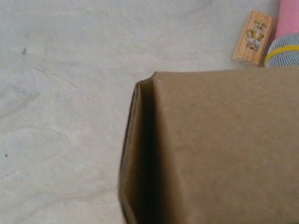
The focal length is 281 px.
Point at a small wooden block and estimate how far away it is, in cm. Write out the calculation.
Pixel: (252, 37)
Endpoints: (241, 33), (267, 43)
Apparent size = √((267 − 241)² + (43 − 33)²) = 28 px
Real size ≈ 3.1 cm
Distance = focal length × real size ÷ apparent size = 281 × 3.1 ÷ 28 = 31.1 cm
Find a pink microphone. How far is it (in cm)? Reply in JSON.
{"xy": [292, 18], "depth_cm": 30.0}
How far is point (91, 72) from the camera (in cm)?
30.6
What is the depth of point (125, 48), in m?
0.313
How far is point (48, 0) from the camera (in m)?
0.312
